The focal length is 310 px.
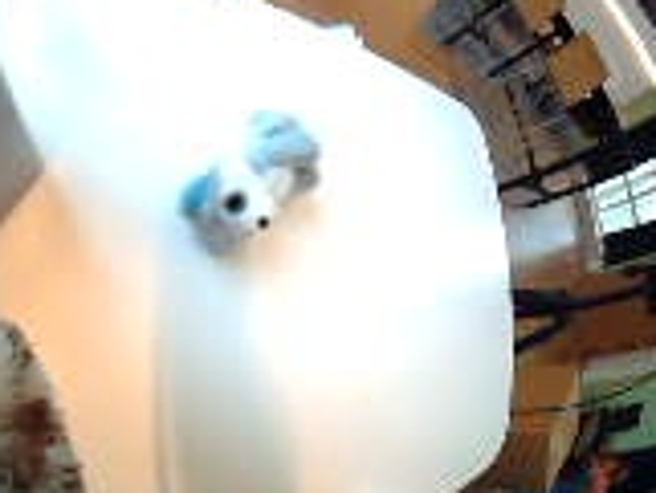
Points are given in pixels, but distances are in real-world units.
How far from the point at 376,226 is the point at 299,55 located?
25.9cm

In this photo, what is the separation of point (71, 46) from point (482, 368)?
74.8 cm

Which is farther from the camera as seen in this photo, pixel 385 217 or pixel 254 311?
pixel 385 217

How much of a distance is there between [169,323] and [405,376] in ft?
0.987

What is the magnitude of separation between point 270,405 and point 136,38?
16.33 inches

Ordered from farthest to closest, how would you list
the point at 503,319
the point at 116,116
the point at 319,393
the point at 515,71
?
the point at 515,71 → the point at 503,319 → the point at 319,393 → the point at 116,116

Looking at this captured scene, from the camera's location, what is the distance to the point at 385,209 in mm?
417

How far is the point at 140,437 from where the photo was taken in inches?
8.38

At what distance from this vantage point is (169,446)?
226mm

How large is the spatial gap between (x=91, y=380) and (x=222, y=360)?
11.5 centimetres

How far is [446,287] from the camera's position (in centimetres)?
47.5

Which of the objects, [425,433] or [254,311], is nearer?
[254,311]

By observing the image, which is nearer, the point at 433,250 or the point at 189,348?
the point at 189,348

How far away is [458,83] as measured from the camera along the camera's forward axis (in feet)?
8.320

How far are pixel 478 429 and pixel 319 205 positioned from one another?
494mm

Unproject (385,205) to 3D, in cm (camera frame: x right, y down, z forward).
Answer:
(7.8, -5.3, 41.8)

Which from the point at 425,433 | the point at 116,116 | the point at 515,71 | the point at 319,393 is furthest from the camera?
the point at 515,71

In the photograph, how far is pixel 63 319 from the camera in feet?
0.620

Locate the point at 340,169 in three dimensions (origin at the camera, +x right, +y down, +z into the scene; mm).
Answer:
(17, -96, 382)

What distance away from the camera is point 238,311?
28.2 cm

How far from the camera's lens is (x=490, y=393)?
53.1 cm

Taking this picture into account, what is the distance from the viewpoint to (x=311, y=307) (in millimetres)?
329

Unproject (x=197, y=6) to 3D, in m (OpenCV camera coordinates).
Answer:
(-0.154, -0.307, 0.291)
